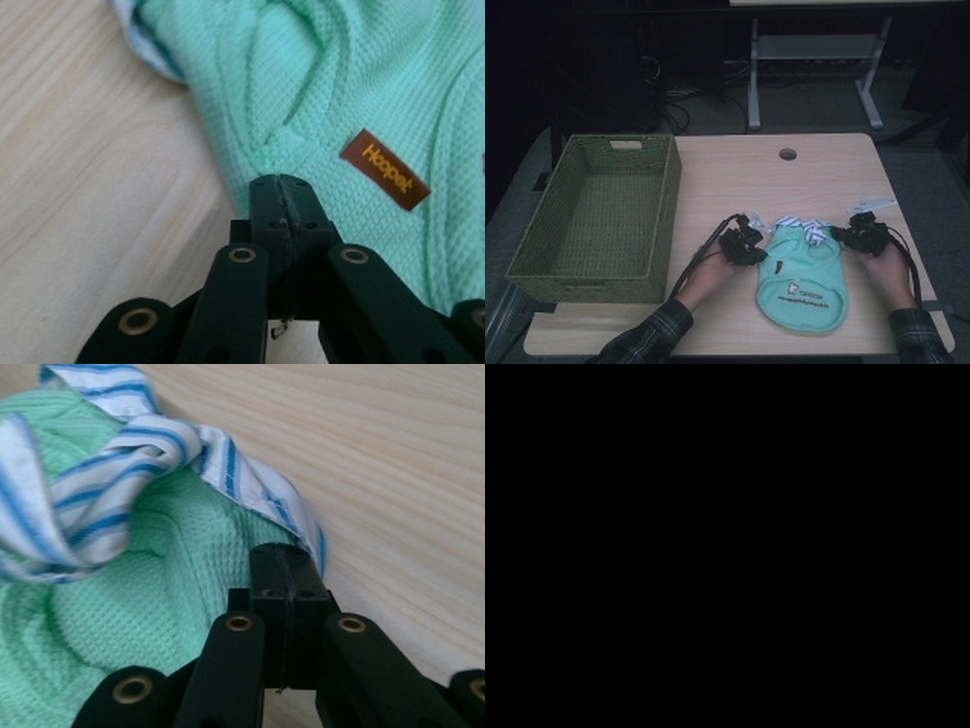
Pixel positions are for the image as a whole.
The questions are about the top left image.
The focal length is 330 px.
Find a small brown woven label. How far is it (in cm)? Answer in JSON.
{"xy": [385, 167], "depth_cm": 10.5}
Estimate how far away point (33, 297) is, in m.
0.103
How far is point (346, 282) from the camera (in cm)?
6.4
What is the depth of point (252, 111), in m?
0.106
